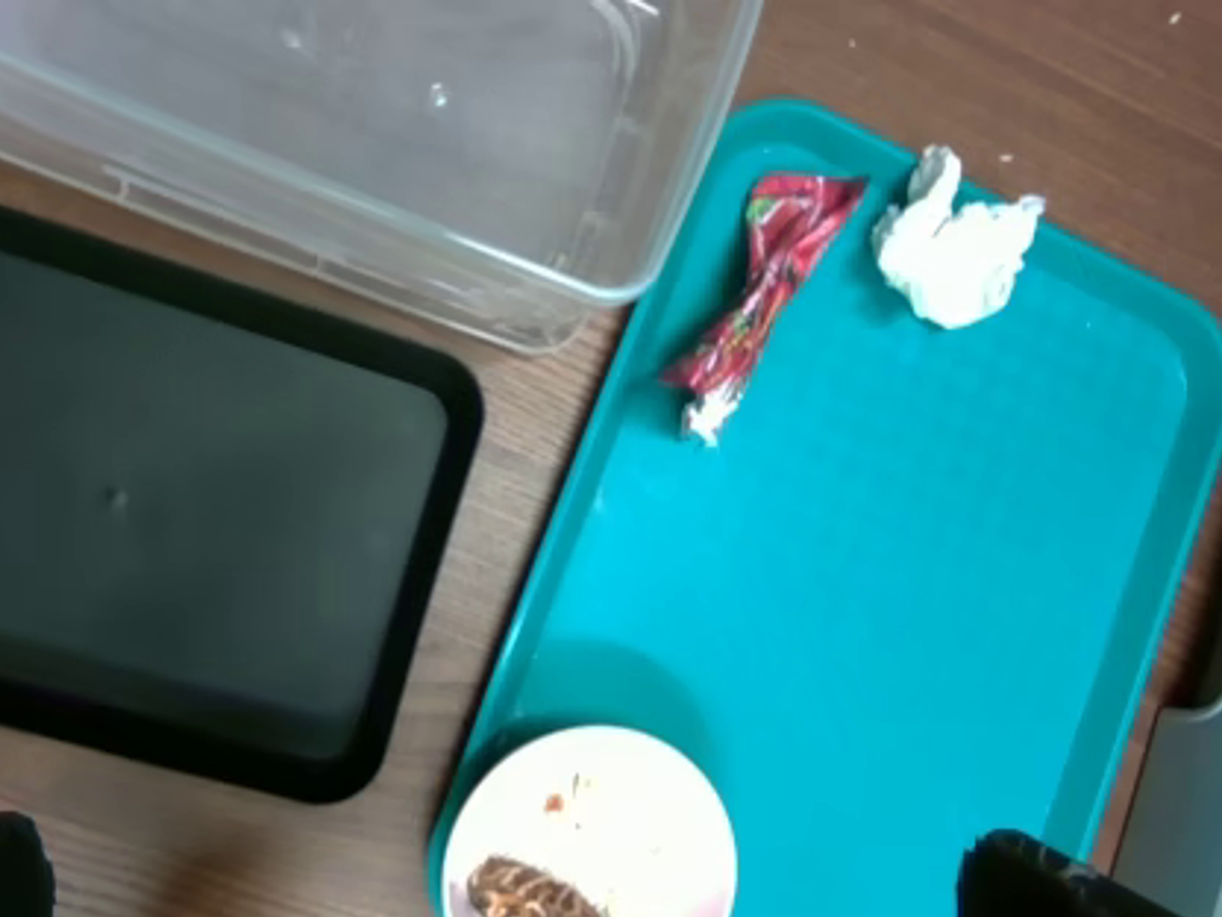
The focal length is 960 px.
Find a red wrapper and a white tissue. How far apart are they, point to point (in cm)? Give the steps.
Red wrapper: pixel (803, 207), depth: about 42.2 cm
White tissue: pixel (947, 248), depth: about 42.6 cm
Offset in the image plane: about 6.8 cm
Depth offset = 42.6 - 42.2 = 0.4 cm
Straight-line distance = sqrt(offset in the image plane^2 + depth offset^2) = sqrt(6.8^2 + 0.4^2) = 6.8 cm
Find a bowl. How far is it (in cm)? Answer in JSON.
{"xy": [594, 806], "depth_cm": 41.0}
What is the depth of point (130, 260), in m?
0.39
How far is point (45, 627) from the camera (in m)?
0.39
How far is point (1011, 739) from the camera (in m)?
0.46
